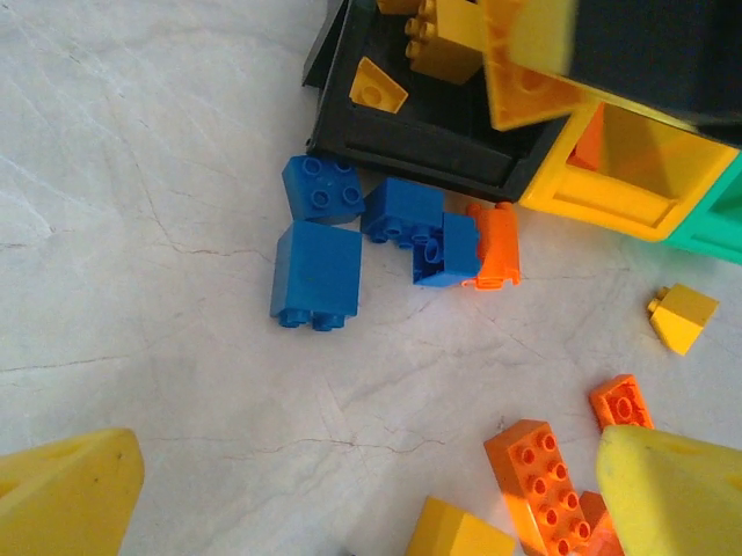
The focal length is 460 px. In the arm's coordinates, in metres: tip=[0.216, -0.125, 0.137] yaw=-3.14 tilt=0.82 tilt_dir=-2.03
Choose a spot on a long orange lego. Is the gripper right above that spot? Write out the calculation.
Long orange lego: pixel (544, 474)
Where the gripper would land: (246, 425)
Error right in the image: about 0.149 m
Error up in the image: about -0.028 m
Image right, in the arm's axes = (cos(yaw), sin(yaw)) = (cos(-3.14), sin(-3.14)) = (-1.000, -0.002)
Image up, in the arm's axes = (-sin(yaw), cos(yaw)) = (0.002, -1.000)
Move = error right * image right + error up * image up = 0.149 * (-1.000, -0.002) + (-0.028) * (0.002, -1.000) = (-0.149, 0.028) m
Goal = tip + move = (0.216, -0.125) + (-0.149, 0.028) = (0.067, -0.097) m
Length of the move = sqrt((-0.149)^2 + 0.028^2) = 0.152 m
Lined up (within 0.02 m)? 0.152 >= 0.02, so no
